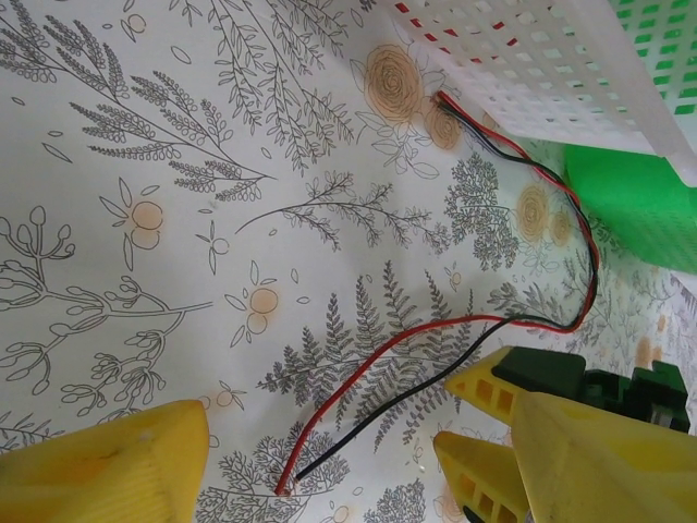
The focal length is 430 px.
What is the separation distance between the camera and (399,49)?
0.220 meters

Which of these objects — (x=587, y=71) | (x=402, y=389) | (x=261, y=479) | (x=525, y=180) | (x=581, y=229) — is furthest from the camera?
(x=581, y=229)

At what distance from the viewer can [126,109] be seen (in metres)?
0.148

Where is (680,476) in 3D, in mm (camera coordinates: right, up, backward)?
(46, -30, -59)

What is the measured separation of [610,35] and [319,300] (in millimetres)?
149

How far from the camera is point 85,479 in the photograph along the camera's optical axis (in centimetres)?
6.3

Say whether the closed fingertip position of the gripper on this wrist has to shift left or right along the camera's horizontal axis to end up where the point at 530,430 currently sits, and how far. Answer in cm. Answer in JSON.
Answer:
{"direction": "right", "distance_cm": 3.4}

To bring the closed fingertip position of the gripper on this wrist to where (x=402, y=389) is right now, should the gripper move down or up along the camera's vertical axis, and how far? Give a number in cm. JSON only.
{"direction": "down", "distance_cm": 3.7}

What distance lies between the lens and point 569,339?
1.133 feet

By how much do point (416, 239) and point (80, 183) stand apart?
0.159 m

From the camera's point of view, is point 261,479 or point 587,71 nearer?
point 587,71

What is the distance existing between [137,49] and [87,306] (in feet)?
0.302

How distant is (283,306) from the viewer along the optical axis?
0.190m

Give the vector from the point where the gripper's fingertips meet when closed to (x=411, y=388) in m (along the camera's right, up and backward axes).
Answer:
(0.032, -0.037, -0.147)

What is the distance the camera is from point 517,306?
0.979 feet

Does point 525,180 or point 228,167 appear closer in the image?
point 228,167

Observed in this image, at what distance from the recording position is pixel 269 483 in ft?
0.626

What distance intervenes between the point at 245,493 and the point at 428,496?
0.124 m

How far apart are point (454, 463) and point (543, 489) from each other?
0.153 metres

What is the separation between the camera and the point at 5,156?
0.426 feet

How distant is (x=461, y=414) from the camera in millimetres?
269

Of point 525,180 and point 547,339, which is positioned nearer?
point 525,180

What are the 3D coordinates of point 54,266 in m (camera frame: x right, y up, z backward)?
(-0.098, -0.001, -0.139)

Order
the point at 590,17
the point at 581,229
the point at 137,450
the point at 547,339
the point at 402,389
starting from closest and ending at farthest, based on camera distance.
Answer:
the point at 137,450 → the point at 590,17 → the point at 402,389 → the point at 547,339 → the point at 581,229

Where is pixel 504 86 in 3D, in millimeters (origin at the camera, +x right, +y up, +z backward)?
(76, 88, -211)

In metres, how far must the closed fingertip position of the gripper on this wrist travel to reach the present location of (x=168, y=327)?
0.099

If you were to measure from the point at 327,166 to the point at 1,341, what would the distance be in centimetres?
13.8
